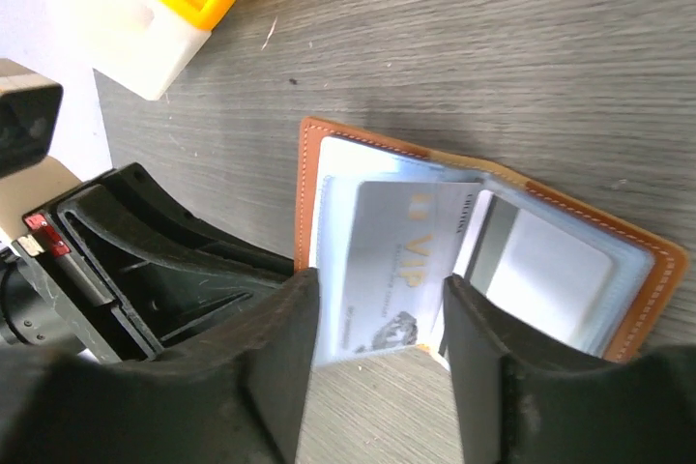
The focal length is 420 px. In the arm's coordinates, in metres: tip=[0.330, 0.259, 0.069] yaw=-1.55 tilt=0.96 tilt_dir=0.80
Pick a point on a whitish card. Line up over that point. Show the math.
Whitish card: pixel (392, 243)
Spot straight below the gripper: (419, 266)
Offset right in the image ≈ -0.005 m
Offset up in the image ≈ 0.010 m
Image right, in the arm's axes = (cos(yaw), sin(yaw)) = (cos(-1.55), sin(-1.55)) = (0.021, -1.000)
Image up, in the arm's axes = (-sin(yaw), cos(yaw)) = (1.000, 0.021)
Move = offset right × image right + offset up × image up = -0.005 × (0.021, -1.000) + 0.010 × (1.000, 0.021) = (0.010, 0.005) m
Goal = tip + move = (0.330, 0.259) + (0.010, 0.005) = (0.340, 0.264) m
Distance to move = √(0.010² + 0.005²) = 0.011 m
Lined up before the move (within 0.02 m)? 0.011 < 0.02, so yes
